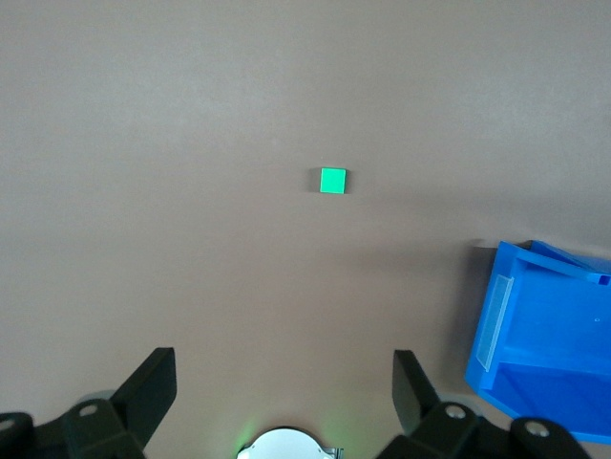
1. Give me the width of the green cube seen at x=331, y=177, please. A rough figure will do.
Roughly 4cm.
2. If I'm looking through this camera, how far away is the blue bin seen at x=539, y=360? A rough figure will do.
Roughly 63cm.
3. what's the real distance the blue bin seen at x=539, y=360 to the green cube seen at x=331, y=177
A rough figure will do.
Roughly 48cm.
